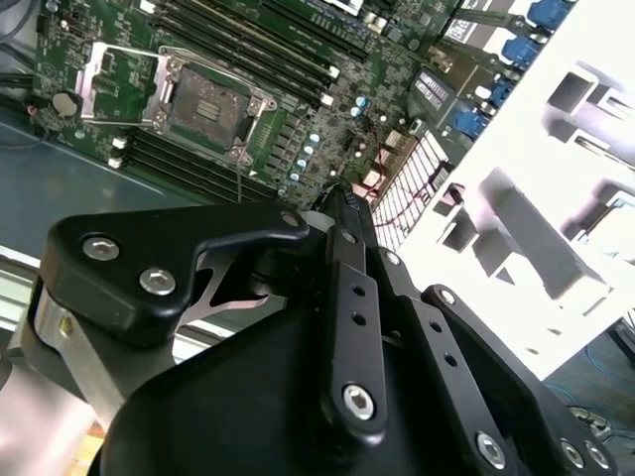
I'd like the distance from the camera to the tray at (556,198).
It's about 38.4 cm away.

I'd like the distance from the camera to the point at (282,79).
It's about 32.1 cm away.

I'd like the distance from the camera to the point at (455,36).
It's about 30.1 cm away.

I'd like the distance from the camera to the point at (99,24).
It's about 30.6 cm away.

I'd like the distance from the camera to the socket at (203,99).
It's about 33.1 cm away.

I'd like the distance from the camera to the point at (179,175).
It's about 36.8 cm away.

